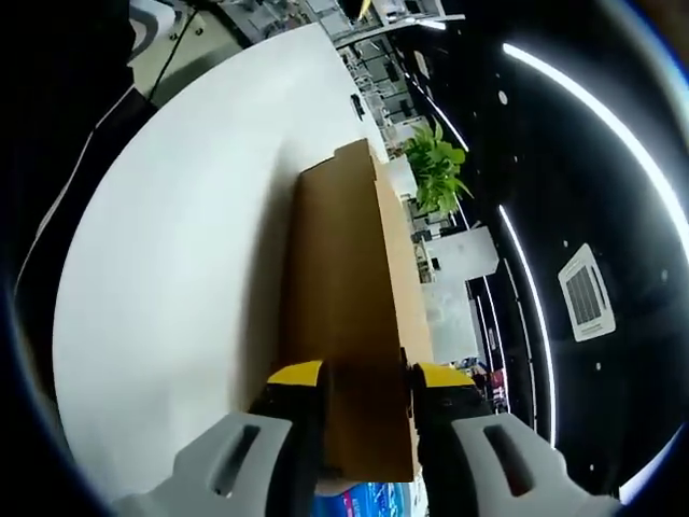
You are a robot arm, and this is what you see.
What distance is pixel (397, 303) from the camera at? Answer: 13.2 centimeters
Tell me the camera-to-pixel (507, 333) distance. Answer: 477.6 centimeters
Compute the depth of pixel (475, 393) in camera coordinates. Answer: 7.0 centimeters
